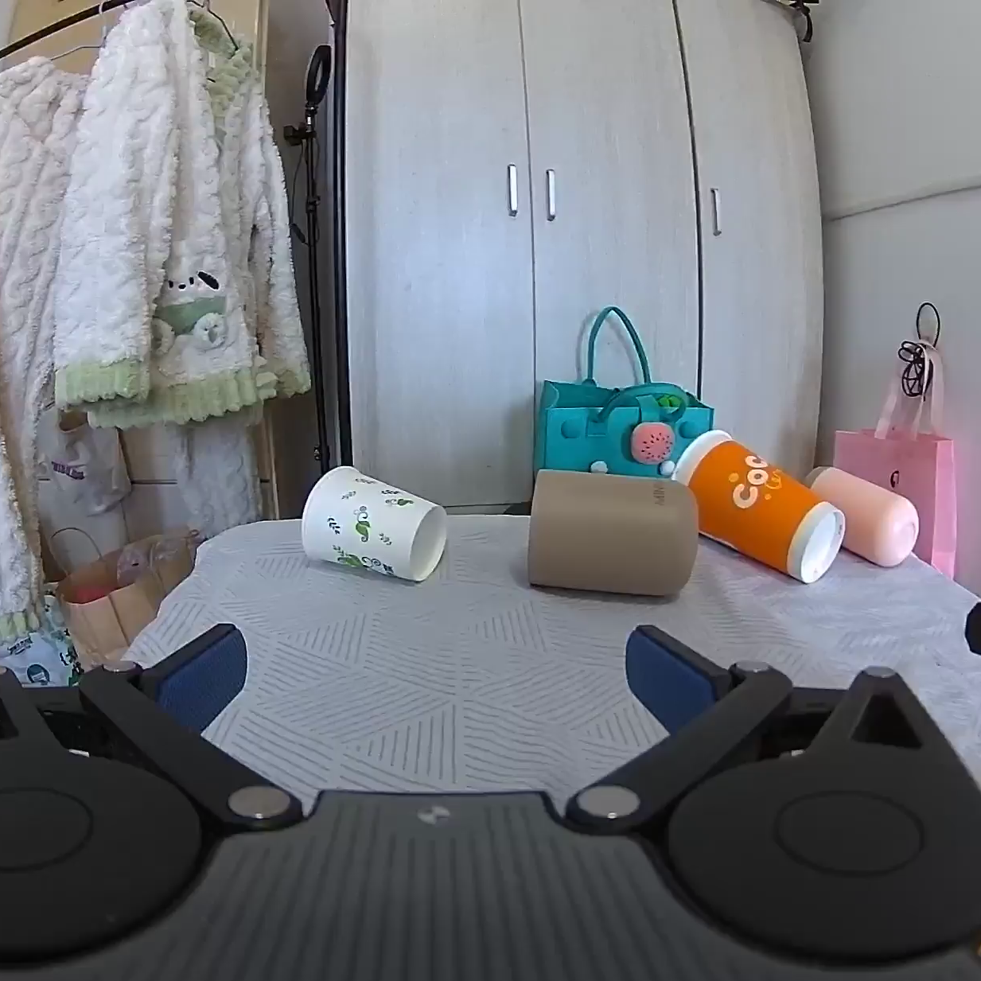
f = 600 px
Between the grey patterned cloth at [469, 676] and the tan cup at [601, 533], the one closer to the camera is the grey patterned cloth.
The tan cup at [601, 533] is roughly 7cm across.
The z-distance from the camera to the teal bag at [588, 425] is 90cm.
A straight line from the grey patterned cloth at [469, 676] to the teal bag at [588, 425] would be 68cm long.
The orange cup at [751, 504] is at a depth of 39cm.
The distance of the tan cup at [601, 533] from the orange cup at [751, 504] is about 14cm.
